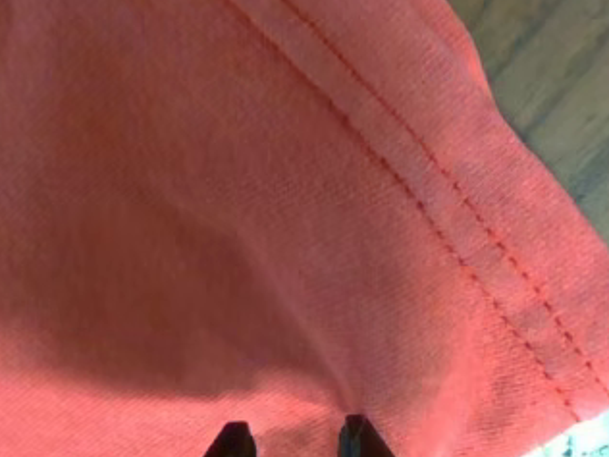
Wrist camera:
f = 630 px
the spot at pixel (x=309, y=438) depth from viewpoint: 110 millimetres.
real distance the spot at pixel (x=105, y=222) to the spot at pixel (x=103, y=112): 17 millimetres.
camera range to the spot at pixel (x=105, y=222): 101 millimetres.
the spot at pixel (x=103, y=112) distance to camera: 96 millimetres.
